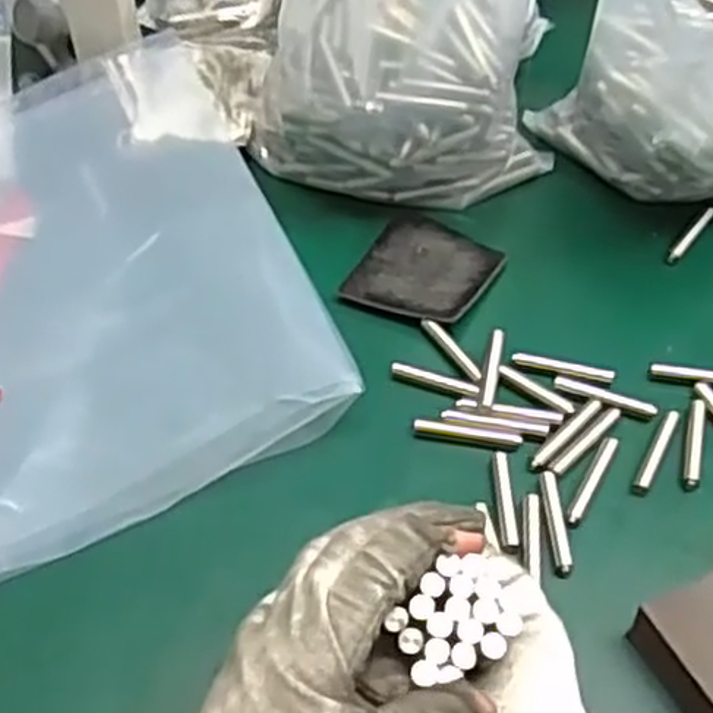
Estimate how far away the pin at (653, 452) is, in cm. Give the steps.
Opposite edges: (676, 410), (637, 493)
Actual span ≈ 4.1 cm
Span in pixels = sqrt((676 - 637)^2 + (493 - 410)^2) = 92 px
Focal length ≈ 990 px
Distance = focal length * actual span / span in pixels = 990 * 4.1 / 92 = 44.1 cm
